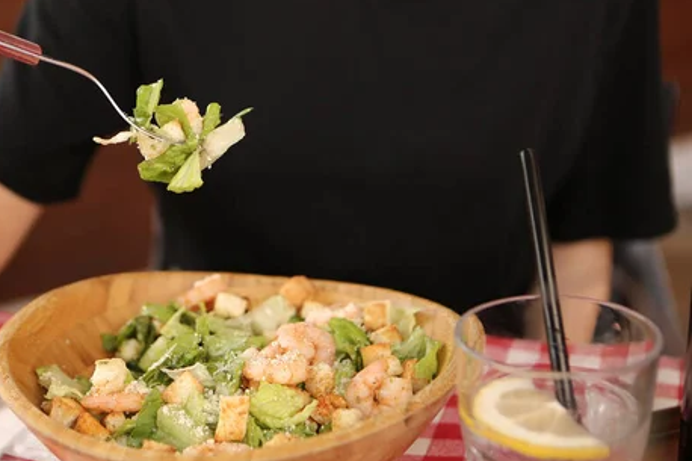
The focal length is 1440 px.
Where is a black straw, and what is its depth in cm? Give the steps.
Pixel: (547, 284)
Opposite edges: (526, 151), (577, 417)
Size in the image = √((577 − 526)² + (417 − 151)²) = 271 px
True size ≈ 12.6 cm
Depth = focal length × true size ÷ size in the image = 1440 × 12.6 ÷ 271 = 67.0 cm
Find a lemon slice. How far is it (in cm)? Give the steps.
Pixel: (531, 422)
Opposite edges: (473, 399), (608, 454)
Size in the image = √((608 − 473)² + (454 − 399)²) = 146 px
True size ≈ 6.4 cm
Depth = focal length × true size ÷ size in the image = 1440 × 6.4 ÷ 146 = 63.1 cm
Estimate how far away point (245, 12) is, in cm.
105.8
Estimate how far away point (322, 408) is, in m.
0.730
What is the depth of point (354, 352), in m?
0.791
